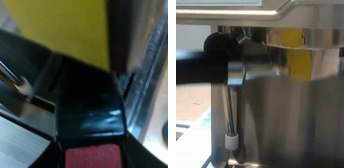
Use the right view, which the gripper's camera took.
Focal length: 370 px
Q: Of the metal holder at 305,58 and the spot at pixel 250,108, which has the smaller depth?
A: the metal holder at 305,58
Q: What's the camera depth reading for the spot at pixel 299,31 (meters)?
A: around 0.212 meters
Q: Quick one: the spot at pixel 200,133 or the spot at pixel 340,163, which is farther out from the camera?
A: the spot at pixel 200,133
Q: Report the depth value at the spot at pixel 325,126. (in meters)
A: around 0.334 meters
Q: Along the viewing direction, how far away is the spot at pixel 297,138 (meters)?
A: around 0.346 meters
